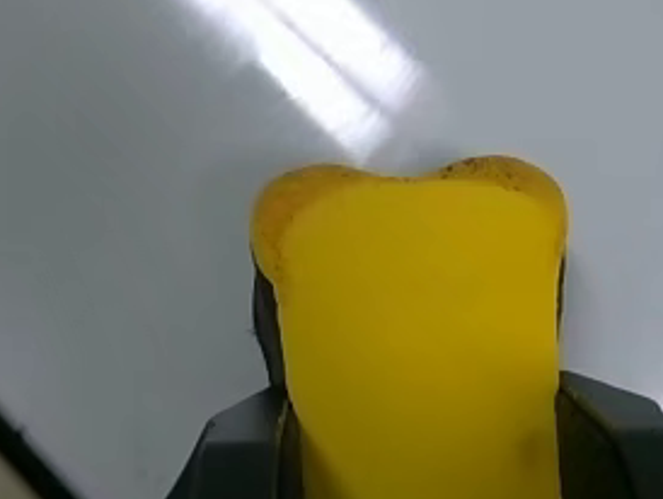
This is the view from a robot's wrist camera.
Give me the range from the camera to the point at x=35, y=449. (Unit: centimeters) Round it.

about 12cm

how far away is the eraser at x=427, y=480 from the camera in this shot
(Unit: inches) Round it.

about 3in

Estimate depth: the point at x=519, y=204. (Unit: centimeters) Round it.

about 10cm

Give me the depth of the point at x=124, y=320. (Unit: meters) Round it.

about 0.12m

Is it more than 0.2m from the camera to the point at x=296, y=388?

no

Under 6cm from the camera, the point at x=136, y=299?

no

